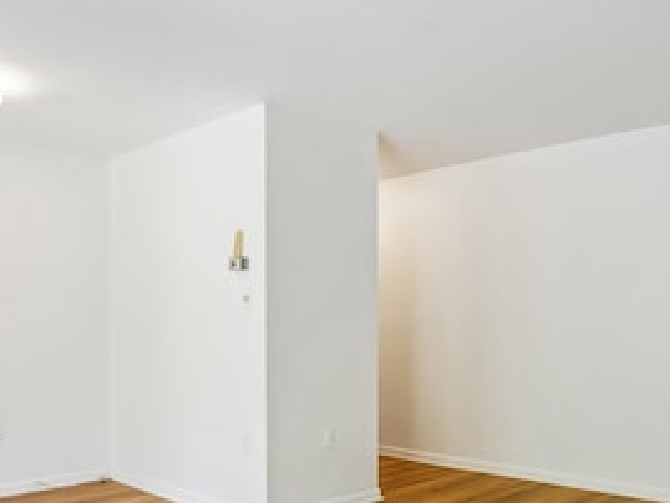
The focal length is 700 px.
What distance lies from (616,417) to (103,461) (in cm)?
378

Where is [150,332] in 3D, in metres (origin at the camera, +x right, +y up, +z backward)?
(-1.31, -0.59, -4.88)

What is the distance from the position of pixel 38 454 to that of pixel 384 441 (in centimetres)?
292

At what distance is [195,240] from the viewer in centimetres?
452

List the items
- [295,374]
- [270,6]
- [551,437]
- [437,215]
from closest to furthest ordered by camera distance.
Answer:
[270,6], [295,374], [551,437], [437,215]

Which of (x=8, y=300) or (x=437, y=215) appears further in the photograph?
(x=437, y=215)

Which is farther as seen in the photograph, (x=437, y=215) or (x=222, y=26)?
(x=437, y=215)

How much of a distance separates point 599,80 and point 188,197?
2544mm

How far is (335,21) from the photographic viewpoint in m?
3.07

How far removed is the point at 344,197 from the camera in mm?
4555

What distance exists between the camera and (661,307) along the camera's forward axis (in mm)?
4631

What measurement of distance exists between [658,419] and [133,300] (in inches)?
147

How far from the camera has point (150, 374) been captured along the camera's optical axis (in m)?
4.86

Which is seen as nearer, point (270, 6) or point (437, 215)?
point (270, 6)

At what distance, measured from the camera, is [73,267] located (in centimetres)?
520

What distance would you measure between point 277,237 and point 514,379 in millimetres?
2328

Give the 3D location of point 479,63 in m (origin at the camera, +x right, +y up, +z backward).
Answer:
(0.70, 0.90, -3.59)

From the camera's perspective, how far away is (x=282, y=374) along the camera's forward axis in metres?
4.06

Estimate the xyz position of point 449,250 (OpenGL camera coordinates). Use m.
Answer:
(0.94, -0.02, -5.81)

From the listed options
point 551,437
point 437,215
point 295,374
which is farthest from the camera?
point 437,215

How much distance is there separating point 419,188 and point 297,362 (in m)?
2.46

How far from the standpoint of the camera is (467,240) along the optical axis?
5704 mm

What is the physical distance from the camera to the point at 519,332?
5.30 m
